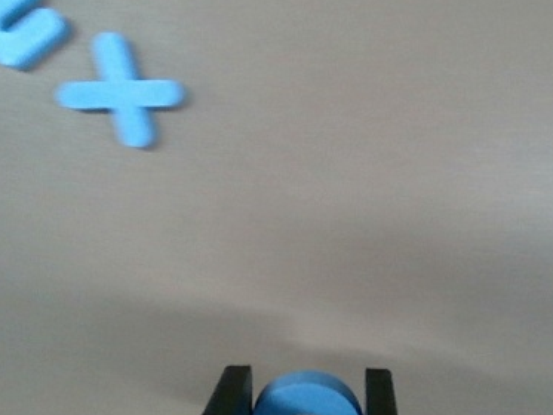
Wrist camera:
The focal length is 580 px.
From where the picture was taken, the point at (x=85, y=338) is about 0.21m away.
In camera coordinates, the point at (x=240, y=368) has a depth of 0.16m.
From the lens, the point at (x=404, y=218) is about 0.20m away.
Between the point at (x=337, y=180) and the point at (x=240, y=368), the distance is 0.07m.
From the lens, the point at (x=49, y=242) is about 0.20m away.
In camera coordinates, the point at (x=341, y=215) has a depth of 0.20m.
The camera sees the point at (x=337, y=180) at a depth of 0.20m.
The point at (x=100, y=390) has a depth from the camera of 0.21m.
